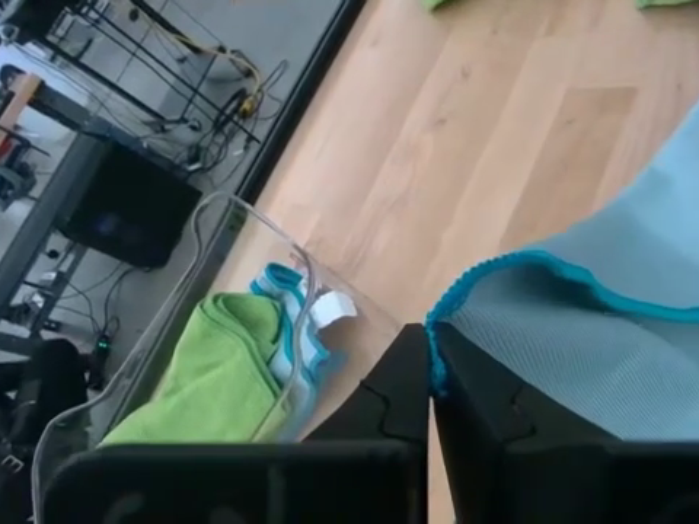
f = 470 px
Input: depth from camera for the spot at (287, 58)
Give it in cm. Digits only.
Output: 257.5
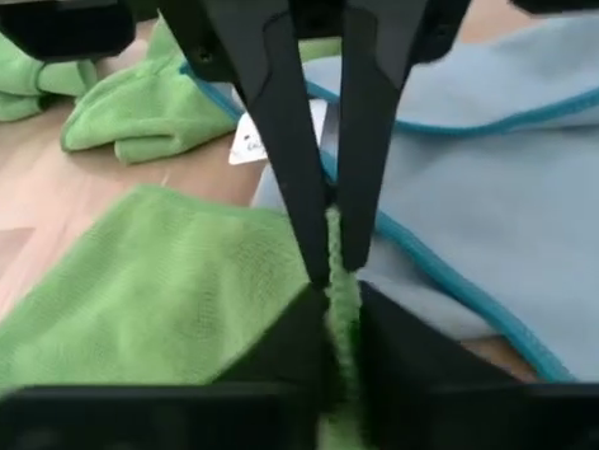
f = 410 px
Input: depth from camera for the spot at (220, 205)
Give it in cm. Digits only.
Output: 21.0
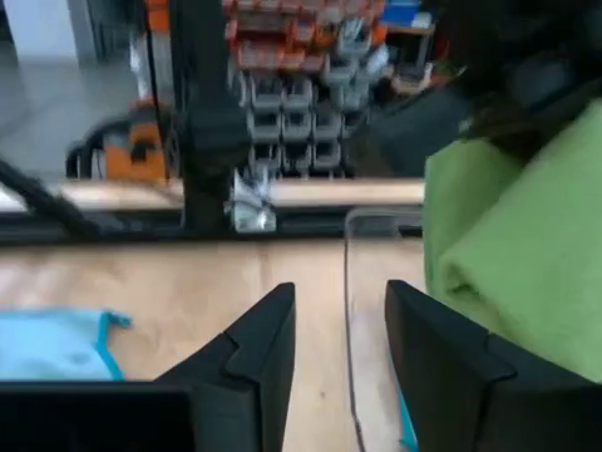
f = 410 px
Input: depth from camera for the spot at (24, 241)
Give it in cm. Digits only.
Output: 46.0
